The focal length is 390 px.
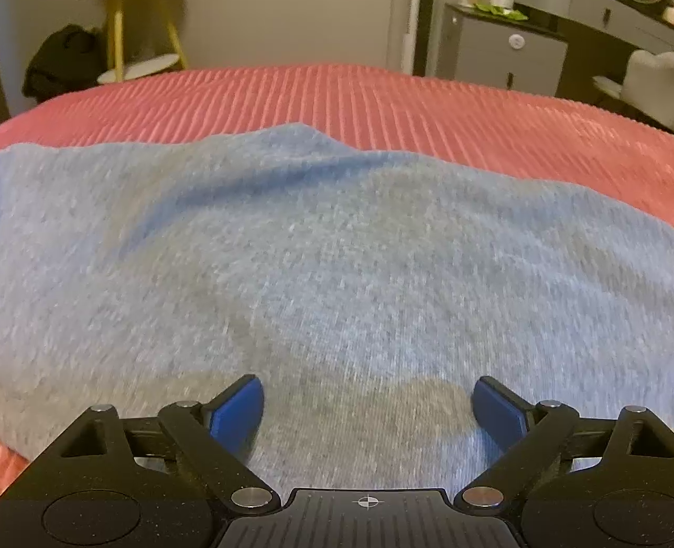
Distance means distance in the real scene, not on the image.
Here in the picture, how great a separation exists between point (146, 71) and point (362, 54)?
982mm

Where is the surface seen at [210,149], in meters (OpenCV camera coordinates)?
(-0.091, -0.089, 0.261)

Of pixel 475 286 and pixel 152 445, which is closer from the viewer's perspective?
pixel 152 445

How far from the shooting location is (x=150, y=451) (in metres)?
0.085

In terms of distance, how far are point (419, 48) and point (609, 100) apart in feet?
2.592

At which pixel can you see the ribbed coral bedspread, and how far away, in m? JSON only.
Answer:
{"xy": [470, 110], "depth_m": 0.402}

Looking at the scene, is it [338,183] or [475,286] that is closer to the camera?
[475,286]

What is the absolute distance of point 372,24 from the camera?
1524 mm

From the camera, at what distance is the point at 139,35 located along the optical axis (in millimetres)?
1498

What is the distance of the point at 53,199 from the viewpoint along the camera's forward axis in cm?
25.4

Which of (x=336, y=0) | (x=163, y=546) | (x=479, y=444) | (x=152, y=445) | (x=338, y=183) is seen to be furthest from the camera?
(x=336, y=0)

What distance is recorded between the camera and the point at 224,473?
6.9 centimetres

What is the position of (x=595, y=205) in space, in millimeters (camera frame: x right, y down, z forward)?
(196, -55, 250)

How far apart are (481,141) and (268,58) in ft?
5.450

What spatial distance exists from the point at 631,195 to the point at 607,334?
0.655ft

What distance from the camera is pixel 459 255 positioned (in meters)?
0.226

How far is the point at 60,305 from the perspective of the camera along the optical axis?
0.194m

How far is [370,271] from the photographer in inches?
8.48
